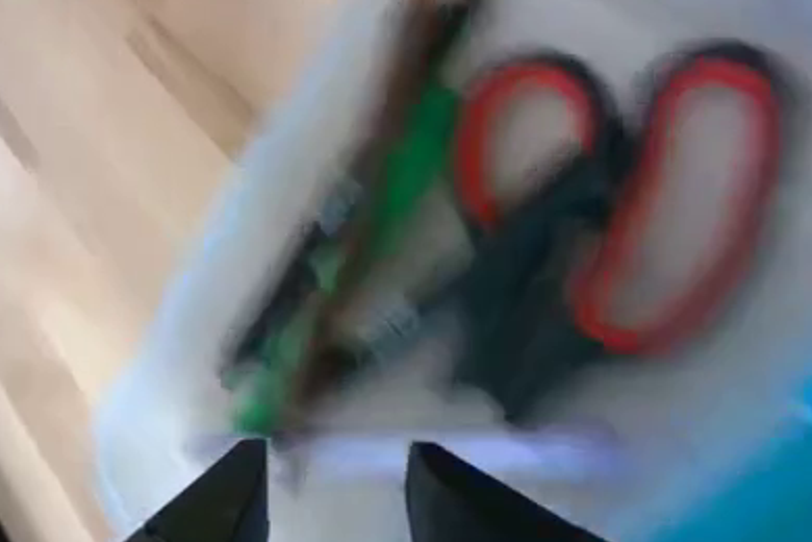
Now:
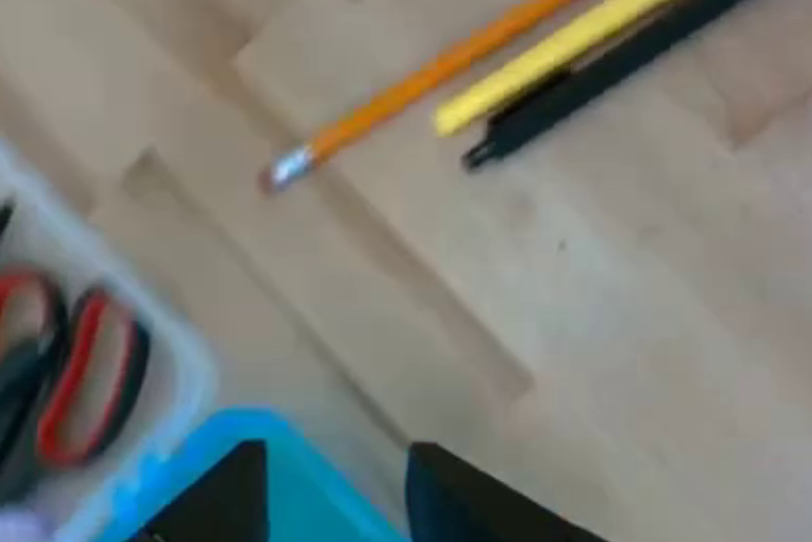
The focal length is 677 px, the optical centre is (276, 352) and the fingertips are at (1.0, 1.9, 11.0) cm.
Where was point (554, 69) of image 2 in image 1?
out of view
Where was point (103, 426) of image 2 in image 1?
[692, 287]
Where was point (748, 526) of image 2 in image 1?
out of view
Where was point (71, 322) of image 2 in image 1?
[627, 122]
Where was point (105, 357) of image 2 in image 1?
[690, 172]
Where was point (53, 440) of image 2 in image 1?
[595, 322]
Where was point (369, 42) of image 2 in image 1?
out of view
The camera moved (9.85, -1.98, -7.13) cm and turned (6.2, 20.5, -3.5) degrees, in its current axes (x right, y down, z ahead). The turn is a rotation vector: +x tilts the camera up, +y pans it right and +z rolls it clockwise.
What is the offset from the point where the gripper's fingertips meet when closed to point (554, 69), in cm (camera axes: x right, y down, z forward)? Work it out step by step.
In image 1: out of view, so can't triangulate
Depth by eye ≈ 21.3 cm
Right of the camera ≈ 8.9 cm
Down from the camera ≈ -9.0 cm
Offset = (right, down, depth) − fingertips = (8.9, -9.0, 21.3) − (1.0, 1.9, 11.0) = (7.9, -10.9, 10.3) cm
Would closing now pinch that exact spot? no
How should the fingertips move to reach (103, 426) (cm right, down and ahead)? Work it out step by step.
In image 1: (692, 287)
Lens distortion: small
Without the rotation = (692, 287) rotated by (-6.2, -20.5, 3.5) degrees = (408, 380)
Shift in x = 408 − 103 = 305 px
Pixels from centre = 408 − 276 = 132 px
Depth = (focal length × move right − pixels from centre × move ahead) / shift = (677 × 9.85 − 132 × (-7.13)) / 305 = (6668.45 − (-941.16)) / 305 = 7609.61 / 305 = 24.9 cm
Right of the camera = (x − centre x) × depth / focal length = (103 − 276) × 24.9 / 677 = -6.4 cm
Down from the camera = (y − centre y) × depth / focal length = (426 − 352) × 24.9 / 677 = 2.7 cm
Offset = (right, down, depth) − fingertips = (-6.4, 2.7, 24.9) − (1.0, 1.9, 11.0) = (-7.4, 0.8, 13.9) cm
Would closing now pinch that exact spot? no
